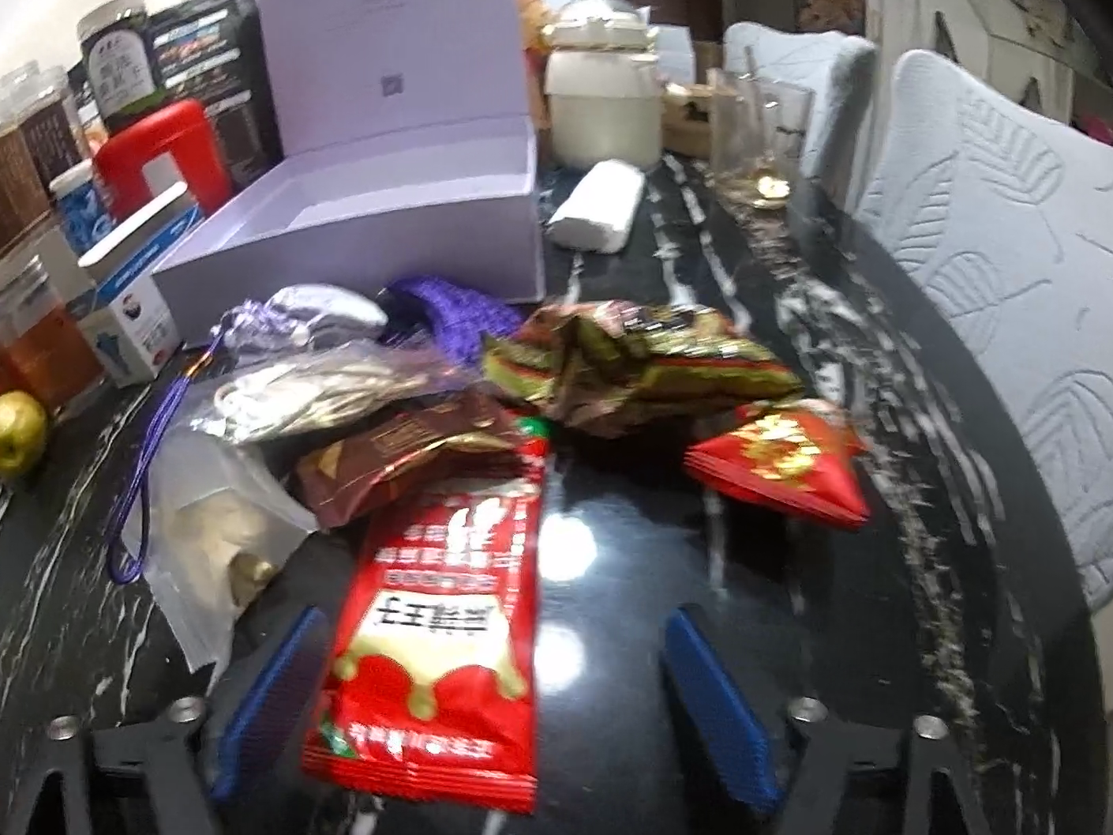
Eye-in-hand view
Question: If the image centre were the origin and the x-axis pointed left, would the small red packet at column 785, row 461's x value be negative or positive?
Answer: negative

Question: Suppose the brown wrapper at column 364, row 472 gets carried past the small red packet at column 785, row 461 to its far side. Would it go right or left across the image?
Answer: right

Question: Sweeping a ruler's edge top-to-bottom across the picture, which object does it meet first, the long red snack packet at column 429, row 704 or the small red packet at column 785, row 461?
Answer: the small red packet

Question: For a person standing where the camera is and facing the same way, which hand, left or right, is nearer to the brown wrapper?
Answer: left

